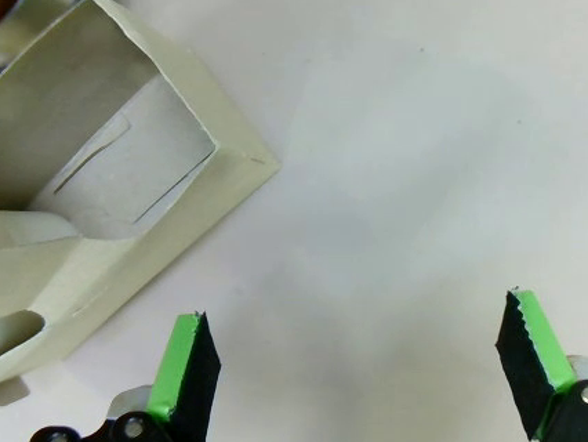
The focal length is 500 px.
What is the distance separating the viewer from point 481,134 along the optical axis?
22.4cm

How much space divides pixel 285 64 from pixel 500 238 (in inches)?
5.37

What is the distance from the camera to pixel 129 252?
0.189 m

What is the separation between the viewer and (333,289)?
240 millimetres

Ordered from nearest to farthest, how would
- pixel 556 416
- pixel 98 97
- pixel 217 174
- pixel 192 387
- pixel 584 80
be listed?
pixel 556 416
pixel 192 387
pixel 217 174
pixel 584 80
pixel 98 97

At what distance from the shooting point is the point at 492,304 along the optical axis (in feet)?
0.733

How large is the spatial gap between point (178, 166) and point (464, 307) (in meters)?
0.160

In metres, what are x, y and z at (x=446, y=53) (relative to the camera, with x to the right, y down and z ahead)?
(0.074, -0.082, 0.227)

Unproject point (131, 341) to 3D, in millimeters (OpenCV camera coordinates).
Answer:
(-90, 67, 263)

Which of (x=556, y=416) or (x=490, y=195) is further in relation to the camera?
(x=490, y=195)

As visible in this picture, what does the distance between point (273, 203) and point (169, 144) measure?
0.214 feet

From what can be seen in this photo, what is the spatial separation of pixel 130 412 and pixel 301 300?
0.149 m

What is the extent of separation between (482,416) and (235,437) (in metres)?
0.128

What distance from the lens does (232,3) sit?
0.250 meters

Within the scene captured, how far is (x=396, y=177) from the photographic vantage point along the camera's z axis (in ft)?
0.765

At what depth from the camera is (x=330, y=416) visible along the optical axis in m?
0.240

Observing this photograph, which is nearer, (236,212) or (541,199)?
(541,199)

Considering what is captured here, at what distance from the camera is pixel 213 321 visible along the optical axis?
9.97 inches

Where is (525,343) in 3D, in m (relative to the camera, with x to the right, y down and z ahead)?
(0.057, 0.031, 0.114)

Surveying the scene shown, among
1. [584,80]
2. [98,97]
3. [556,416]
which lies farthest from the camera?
[98,97]

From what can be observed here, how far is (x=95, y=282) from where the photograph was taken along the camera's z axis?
19.1 centimetres

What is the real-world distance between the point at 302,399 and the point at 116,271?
0.371 ft

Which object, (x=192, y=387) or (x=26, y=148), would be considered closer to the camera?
(x=192, y=387)
